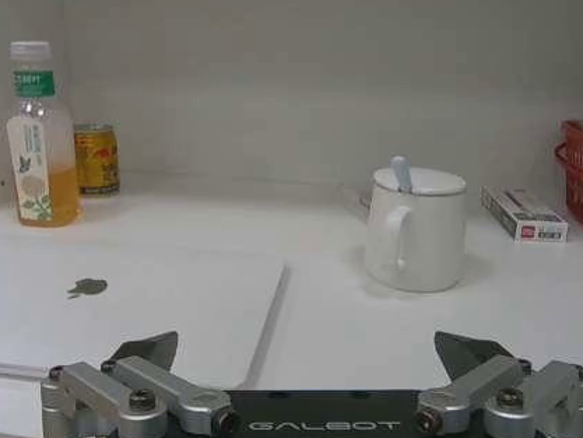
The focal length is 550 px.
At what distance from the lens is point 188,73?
2.622ft

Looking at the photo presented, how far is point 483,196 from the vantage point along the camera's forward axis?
0.760 meters

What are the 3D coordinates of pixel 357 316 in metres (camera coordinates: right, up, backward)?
(0.054, -0.080, -0.452)

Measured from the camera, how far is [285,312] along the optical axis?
0.453 metres

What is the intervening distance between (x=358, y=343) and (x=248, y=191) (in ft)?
1.318

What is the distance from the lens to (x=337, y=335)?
42.2 centimetres

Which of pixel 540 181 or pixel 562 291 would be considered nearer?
pixel 562 291

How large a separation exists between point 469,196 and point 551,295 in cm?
30.0

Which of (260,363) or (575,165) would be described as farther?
(575,165)

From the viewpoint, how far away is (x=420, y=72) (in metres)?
0.756

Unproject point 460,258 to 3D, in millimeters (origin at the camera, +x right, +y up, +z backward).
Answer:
(154, -36, -506)

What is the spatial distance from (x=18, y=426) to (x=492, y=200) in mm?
594

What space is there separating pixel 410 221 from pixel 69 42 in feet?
1.990

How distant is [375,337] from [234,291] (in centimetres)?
12.1

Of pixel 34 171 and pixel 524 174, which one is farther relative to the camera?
pixel 524 174

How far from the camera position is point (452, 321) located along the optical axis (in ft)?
1.473

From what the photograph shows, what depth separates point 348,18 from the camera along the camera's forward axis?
745 mm

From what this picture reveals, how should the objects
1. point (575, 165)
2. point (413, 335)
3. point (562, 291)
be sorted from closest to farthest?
point (413, 335) < point (562, 291) < point (575, 165)

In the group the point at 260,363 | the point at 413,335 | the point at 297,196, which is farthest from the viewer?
the point at 297,196

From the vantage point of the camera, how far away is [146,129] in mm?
835

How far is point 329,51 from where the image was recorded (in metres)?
0.762

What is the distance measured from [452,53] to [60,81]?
562 millimetres

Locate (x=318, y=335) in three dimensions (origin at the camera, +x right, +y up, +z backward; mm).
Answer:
(20, -89, -421)
